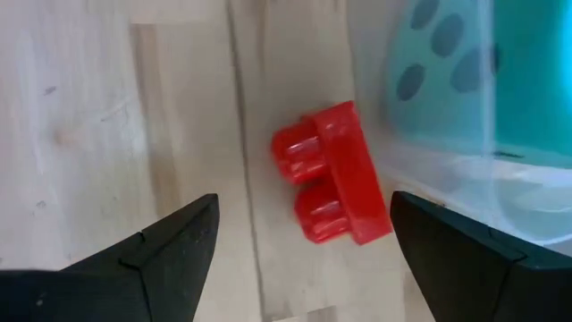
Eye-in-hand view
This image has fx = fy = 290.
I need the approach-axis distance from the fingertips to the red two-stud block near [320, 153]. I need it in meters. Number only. 0.024
